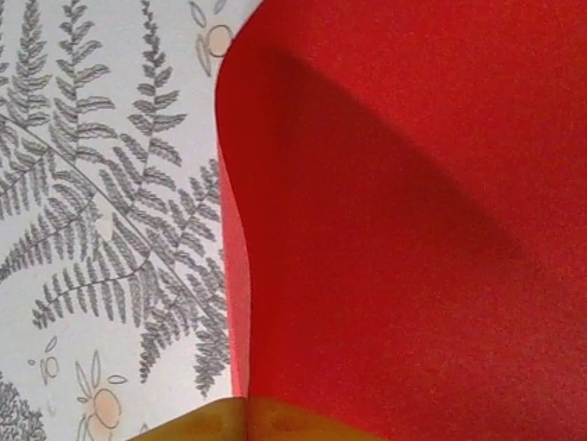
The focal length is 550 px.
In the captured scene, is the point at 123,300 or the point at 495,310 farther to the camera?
the point at 123,300

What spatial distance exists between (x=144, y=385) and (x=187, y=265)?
0.114 feet

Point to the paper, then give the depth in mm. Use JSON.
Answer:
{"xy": [445, 162], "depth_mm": 96}

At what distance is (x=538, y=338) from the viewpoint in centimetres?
9.1

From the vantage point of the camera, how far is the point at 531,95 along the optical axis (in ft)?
0.291

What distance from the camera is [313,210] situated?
0.109 meters

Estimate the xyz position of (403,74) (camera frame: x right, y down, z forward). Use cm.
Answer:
(1.9, -2.6, 9.8)

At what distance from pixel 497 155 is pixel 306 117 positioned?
0.118 ft

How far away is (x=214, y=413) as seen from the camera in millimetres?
82

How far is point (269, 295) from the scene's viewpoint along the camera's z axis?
0.113 m

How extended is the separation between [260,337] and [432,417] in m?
0.036

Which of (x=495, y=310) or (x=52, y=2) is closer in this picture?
(x=495, y=310)

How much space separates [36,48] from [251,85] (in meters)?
0.083

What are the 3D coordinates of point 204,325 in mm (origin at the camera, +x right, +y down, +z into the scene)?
(-21, 25, 127)

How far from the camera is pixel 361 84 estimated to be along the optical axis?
10.2 centimetres

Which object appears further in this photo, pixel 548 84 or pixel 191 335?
pixel 191 335

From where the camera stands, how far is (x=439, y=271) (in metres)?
0.098

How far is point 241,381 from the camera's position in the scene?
0.384 ft
